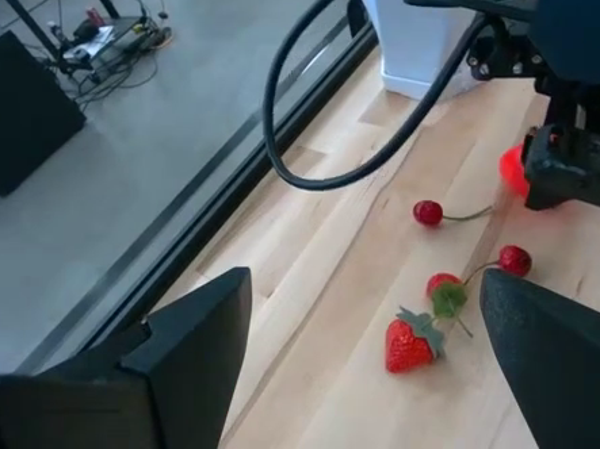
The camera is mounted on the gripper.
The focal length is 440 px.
left/right shift for the strawberry located at x=411, y=345:
right: 4.3 centimetres
required vertical fingertip shift to the strawberry located at x=411, y=345, wrist frame:
down: 12.3 centimetres
depth of the strawberry located at x=411, y=345:
28.2 centimetres
